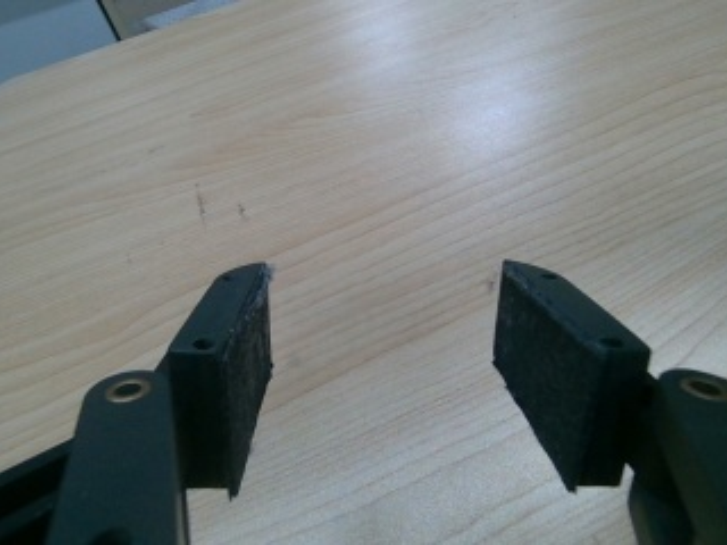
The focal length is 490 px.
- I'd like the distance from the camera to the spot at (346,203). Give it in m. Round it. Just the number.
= 0.26
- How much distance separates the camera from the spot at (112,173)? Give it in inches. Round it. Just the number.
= 12
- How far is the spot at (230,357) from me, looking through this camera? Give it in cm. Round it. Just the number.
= 7
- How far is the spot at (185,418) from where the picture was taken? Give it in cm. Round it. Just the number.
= 7
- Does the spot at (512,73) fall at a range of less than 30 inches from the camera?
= Yes
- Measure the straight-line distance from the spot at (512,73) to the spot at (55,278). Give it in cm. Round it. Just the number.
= 29
